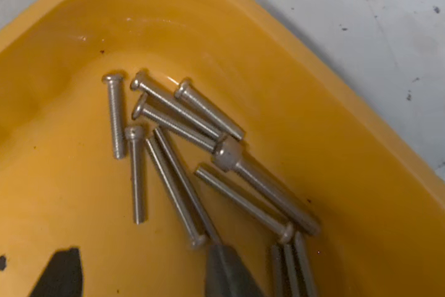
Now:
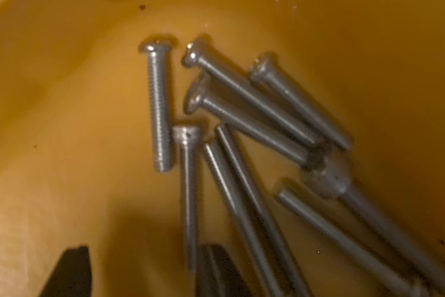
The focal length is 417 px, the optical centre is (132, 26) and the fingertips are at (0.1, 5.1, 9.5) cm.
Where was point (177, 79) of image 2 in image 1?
[127, 98]
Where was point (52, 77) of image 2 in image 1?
[44, 99]
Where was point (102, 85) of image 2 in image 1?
[78, 103]
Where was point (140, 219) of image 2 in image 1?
[105, 192]
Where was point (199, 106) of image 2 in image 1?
[141, 114]
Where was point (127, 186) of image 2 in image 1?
[95, 171]
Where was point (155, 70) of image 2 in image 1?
[112, 92]
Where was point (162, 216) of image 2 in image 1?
[119, 189]
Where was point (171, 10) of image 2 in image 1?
[122, 53]
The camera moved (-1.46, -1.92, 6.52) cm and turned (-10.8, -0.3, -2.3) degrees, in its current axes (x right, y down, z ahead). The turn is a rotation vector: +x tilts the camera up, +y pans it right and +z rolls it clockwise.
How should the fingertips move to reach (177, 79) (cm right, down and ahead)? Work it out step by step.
Match in image 1: (127, 98)
Lens distortion: small
Without the rotation = (127, 98) rotated by (10.8, 0.3, 2.3) degrees = (128, 19)
Parallax in y = 19 - 79 = -60 px
Pixels from centre = 19 - 26 = -7 px
Depth = (focal length · move down - pixels from centre · move ahead) / parallax = (417 · (-1.92) - (-7) · 6.52) / (-60) = (-800.64 - (-45.64)) / (-60) = -755 / (-60) = 12.6 cm
Right of the camera = (x - centre x) · depth / focal length = (177 - 132) · 12.6 / 417 = 1.4 cm
Down from the camera = (y - centre y) · depth / focal length = (79 - 26) · 12.6 / 417 = 1.6 cm
From the fingertips = (right, down, depth) - fingertips = (1.4, 1.6, 12.6) - (0.1, 5.1, 9.5) = (1.3, -3.5, 3.1) cm
If I closed now, would that point be between the fingertips? no
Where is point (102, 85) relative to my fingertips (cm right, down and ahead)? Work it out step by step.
Match in image 1: (78, 103)
Lens distortion: small
Without the rotation = (78, 103) rotated by (10.8, 0.3, 2.3) degrees = (80, 21)
Parallax in y = 21 - 85 = -64 px
Pixels from centre = 21 - 26 = -5 px
Depth = (focal length · move down - pixels from centre · move ahead) / parallax = (417 · (-1.92) - (-5) · 6.52) / (-64) = (-800.64 - (-32.6)) / (-64) = -768.04 / (-64) = 12.0 cm
Right of the camera = (x - centre x) · depth / focal length = (102 - 132) · 12.0 / 417 = -0.9 cm
Down from the camera = (y - centre y) · depth / focal length = (85 - 26) · 12.0 / 417 = 1.7 cm
From the fingertips = (right, down, depth) - fingertips = (-0.9, 1.7, 12.0) - (0.1, 5.1, 9.5) = (-1.0, -3.4, 2.5) cm
If I closed now, would that point be between the fingertips? no
